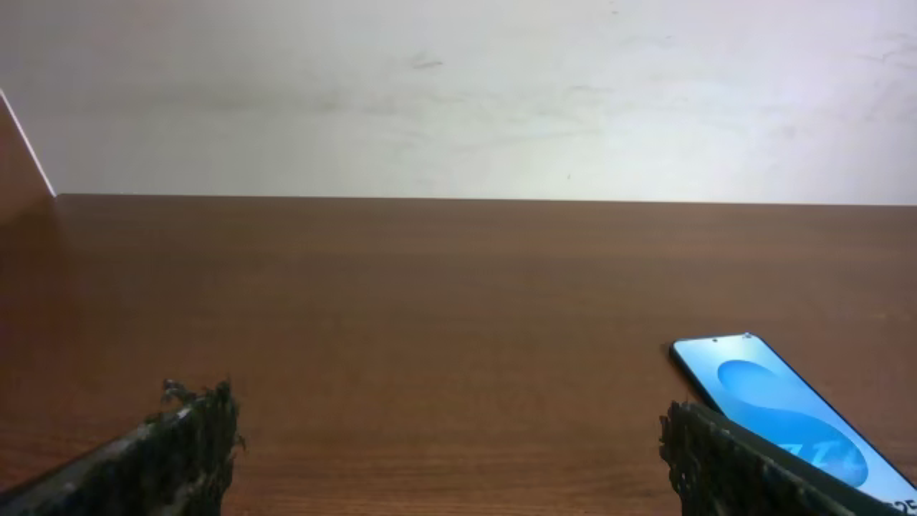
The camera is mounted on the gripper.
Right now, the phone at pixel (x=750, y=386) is 0.32 meters from the gripper tips.
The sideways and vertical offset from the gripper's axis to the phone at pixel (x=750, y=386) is 0.21 meters to the right and 0.16 meters down.
